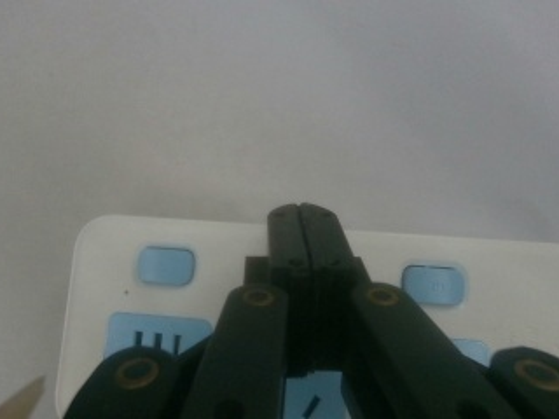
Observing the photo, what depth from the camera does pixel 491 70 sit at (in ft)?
0.52

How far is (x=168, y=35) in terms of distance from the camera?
164 mm

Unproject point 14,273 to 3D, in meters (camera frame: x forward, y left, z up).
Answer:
(0.152, 0.109, -0.026)

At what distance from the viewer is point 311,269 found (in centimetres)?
7.7

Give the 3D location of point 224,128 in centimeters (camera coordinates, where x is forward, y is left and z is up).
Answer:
(15.8, 2.3, 3.4)

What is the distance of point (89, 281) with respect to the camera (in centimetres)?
12.1

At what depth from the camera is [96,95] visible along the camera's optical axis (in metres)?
0.16

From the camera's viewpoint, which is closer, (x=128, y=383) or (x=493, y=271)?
(x=128, y=383)

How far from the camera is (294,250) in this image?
82 mm

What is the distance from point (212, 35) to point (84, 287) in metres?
0.12

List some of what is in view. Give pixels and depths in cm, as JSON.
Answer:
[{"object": "power strip", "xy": [381, 257], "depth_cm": 12.1}]

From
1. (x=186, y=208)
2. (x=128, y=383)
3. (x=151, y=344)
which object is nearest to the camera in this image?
(x=128, y=383)

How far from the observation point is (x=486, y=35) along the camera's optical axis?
0.16 m

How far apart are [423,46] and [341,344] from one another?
0.445ft

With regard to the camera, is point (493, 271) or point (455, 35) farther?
point (455, 35)

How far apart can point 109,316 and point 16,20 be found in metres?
0.14

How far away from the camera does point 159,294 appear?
0.12m

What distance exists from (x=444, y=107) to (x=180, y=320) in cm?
13.1
